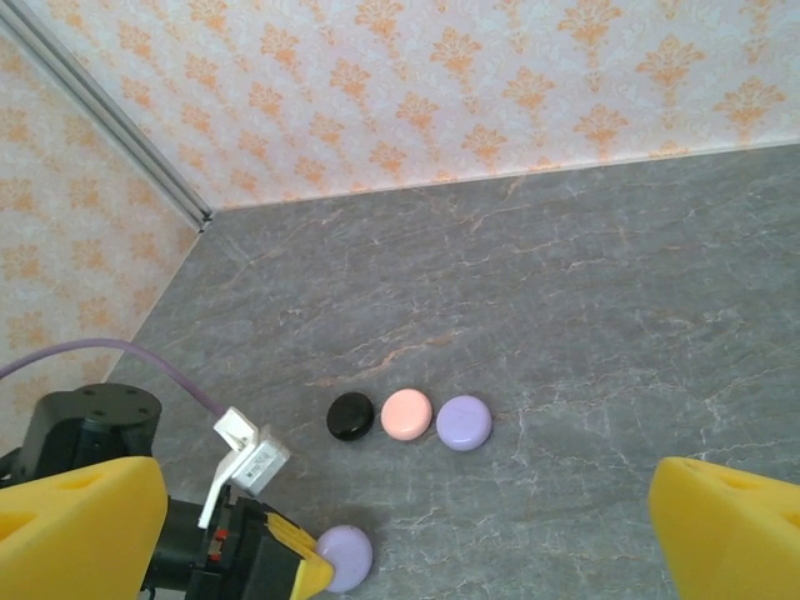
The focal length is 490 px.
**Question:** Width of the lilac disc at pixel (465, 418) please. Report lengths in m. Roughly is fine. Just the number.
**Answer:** 0.05

